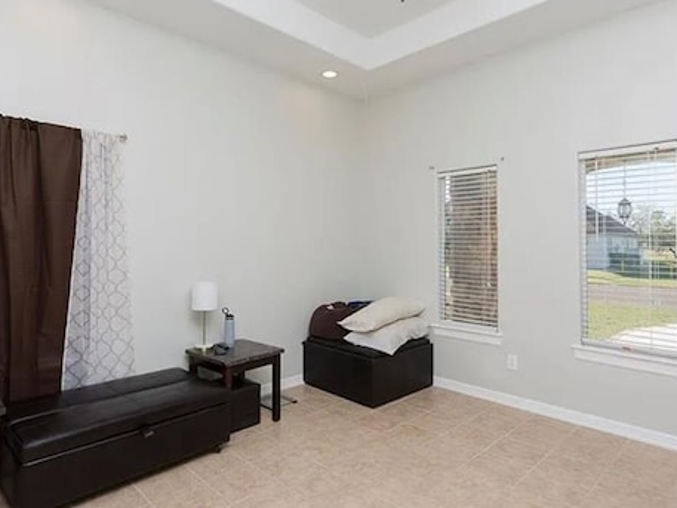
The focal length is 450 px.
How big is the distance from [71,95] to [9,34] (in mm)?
448

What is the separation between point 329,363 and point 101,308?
201 centimetres

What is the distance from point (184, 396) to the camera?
2725 mm

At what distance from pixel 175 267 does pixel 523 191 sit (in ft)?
9.51

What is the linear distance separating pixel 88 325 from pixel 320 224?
7.94 feet

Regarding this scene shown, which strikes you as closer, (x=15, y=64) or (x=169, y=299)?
(x=15, y=64)

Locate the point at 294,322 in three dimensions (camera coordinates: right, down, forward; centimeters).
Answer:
(-44, 67, 438)

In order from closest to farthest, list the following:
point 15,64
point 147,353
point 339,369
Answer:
point 15,64
point 147,353
point 339,369

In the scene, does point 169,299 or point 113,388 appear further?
point 169,299

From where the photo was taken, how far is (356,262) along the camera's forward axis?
16.5 feet

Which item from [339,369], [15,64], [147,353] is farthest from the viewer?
[339,369]

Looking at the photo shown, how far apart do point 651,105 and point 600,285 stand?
1290mm

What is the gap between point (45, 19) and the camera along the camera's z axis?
280cm

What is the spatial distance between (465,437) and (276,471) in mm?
1391

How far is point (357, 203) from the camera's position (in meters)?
5.05

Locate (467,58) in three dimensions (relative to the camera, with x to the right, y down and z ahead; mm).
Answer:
(1119, -1711, 4024)

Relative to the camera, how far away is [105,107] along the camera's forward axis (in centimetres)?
307

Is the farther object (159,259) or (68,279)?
(159,259)

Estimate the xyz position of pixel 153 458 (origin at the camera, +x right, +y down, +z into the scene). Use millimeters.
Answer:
(-1068, 1177, 2512)

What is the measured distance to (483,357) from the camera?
13.4 ft

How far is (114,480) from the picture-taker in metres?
2.34

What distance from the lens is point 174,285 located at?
3440mm

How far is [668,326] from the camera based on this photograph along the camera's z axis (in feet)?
10.4
